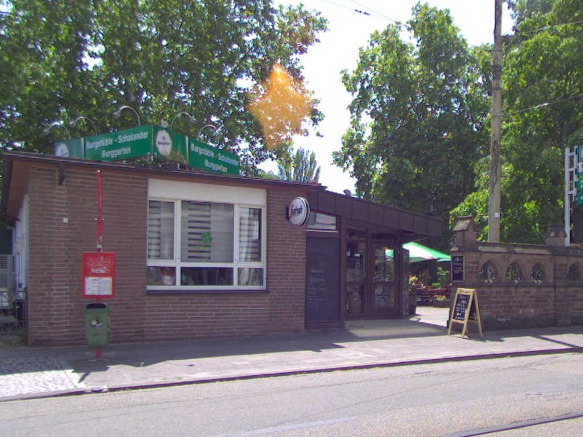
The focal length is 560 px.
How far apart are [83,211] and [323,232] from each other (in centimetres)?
556

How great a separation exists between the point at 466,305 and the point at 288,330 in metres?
4.43

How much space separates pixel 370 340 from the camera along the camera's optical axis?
1147cm

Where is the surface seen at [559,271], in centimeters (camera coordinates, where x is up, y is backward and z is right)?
(-144, -1575, 772)

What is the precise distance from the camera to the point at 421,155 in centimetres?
3980

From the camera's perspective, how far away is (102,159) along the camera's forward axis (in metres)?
11.1

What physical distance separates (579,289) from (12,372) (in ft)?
49.4

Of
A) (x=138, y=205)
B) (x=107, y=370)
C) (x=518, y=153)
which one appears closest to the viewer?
(x=107, y=370)

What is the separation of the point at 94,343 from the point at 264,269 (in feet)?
14.2

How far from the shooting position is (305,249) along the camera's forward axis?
13766mm

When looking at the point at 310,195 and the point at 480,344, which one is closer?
the point at 480,344

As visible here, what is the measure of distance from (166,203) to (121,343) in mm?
3068

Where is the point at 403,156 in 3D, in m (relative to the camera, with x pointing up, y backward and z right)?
(4.10, -39.35, 7.87)

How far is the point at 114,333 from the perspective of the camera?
36.9 feet

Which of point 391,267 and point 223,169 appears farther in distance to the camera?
point 391,267

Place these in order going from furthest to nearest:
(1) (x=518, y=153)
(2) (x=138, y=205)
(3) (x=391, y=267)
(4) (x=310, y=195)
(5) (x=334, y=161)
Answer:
1. (5) (x=334, y=161)
2. (1) (x=518, y=153)
3. (3) (x=391, y=267)
4. (4) (x=310, y=195)
5. (2) (x=138, y=205)

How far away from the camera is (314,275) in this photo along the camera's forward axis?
45.5 ft

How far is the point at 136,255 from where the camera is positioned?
37.9 ft

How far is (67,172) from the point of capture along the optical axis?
36.4 feet

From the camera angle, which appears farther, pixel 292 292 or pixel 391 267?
pixel 391 267

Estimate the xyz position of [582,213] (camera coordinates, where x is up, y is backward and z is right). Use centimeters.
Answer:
(23, -2524, 1334)

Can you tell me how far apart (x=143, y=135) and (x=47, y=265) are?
3.04m

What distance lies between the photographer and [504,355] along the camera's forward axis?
10435mm
